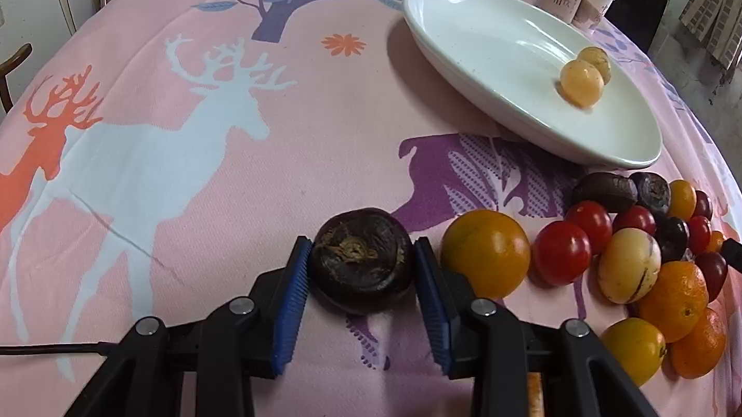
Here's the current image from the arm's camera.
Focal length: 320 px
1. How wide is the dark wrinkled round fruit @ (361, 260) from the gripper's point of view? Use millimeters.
about 39 mm
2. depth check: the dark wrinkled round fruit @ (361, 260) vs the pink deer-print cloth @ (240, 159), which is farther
the pink deer-print cloth
